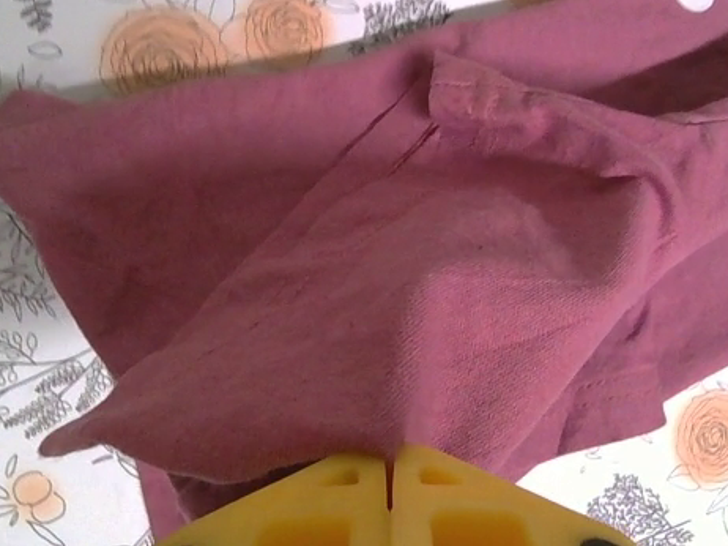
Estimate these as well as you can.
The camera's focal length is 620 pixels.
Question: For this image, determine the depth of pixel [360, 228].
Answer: It's 0.188 m away.

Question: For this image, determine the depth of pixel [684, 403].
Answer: It's 0.245 m away.

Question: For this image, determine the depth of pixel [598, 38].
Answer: It's 0.219 m away.

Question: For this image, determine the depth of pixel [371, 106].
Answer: It's 0.205 m away.

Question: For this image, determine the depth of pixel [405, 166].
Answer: It's 0.204 m away.

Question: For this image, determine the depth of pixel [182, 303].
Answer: It's 0.188 m away.

